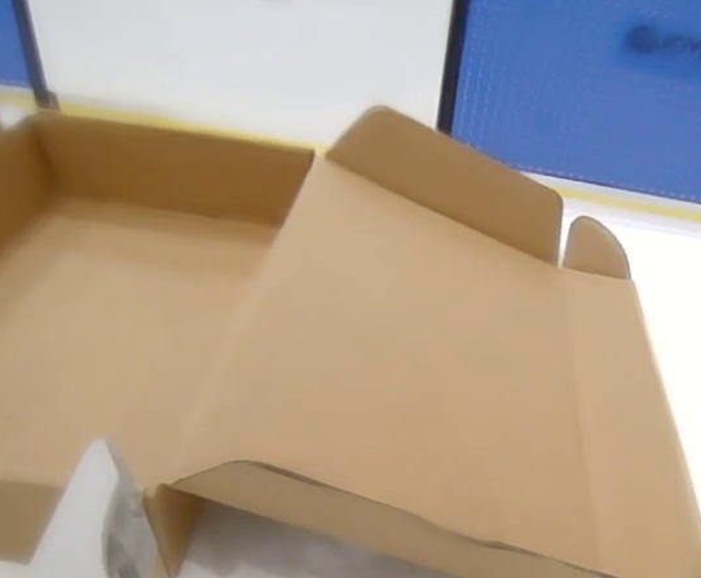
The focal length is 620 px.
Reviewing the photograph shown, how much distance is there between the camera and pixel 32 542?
271 millimetres

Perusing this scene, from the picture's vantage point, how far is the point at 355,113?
97.13 inches

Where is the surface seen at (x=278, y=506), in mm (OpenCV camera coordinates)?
(-30, 81, 232)

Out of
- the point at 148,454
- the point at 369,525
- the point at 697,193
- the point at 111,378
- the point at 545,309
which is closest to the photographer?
the point at 369,525

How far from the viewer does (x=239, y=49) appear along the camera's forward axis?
242.9 cm

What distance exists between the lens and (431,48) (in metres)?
2.27

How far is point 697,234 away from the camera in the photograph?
2.41m

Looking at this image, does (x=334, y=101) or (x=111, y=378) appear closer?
(x=111, y=378)

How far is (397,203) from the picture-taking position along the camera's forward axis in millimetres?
478

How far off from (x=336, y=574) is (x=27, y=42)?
2745 millimetres

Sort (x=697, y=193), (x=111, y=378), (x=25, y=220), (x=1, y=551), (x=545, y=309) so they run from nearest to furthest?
(x=1, y=551), (x=111, y=378), (x=545, y=309), (x=25, y=220), (x=697, y=193)

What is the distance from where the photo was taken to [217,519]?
0.30m

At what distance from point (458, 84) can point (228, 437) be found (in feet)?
7.32

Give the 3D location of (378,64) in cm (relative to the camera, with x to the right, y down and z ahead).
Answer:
(9.0, -77.6, 234.9)

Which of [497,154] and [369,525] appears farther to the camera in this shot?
[497,154]

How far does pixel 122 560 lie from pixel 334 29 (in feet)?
7.87

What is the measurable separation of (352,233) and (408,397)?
139 millimetres

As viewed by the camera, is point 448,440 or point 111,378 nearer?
point 448,440

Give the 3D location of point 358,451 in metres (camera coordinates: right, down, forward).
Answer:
(0.001, 0.075, 0.285)

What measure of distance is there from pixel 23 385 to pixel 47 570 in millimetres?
316

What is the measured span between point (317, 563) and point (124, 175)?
0.36 m

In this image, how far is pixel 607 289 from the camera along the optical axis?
484 mm

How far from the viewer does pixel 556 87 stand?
2249 mm
